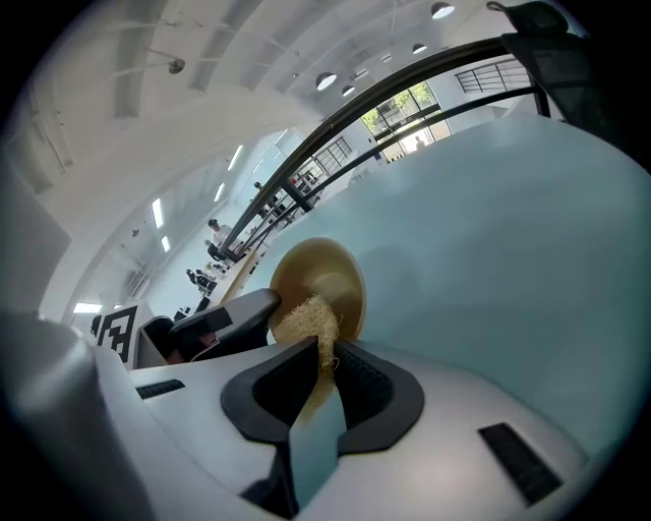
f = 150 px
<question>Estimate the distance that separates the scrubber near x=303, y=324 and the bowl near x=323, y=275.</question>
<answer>5.8 centimetres.</answer>
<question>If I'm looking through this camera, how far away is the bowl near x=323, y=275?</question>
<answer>16.2 centimetres.</answer>
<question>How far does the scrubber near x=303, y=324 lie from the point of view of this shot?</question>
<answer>12.2 centimetres.</answer>
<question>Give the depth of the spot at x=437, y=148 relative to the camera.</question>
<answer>30.8 centimetres.</answer>
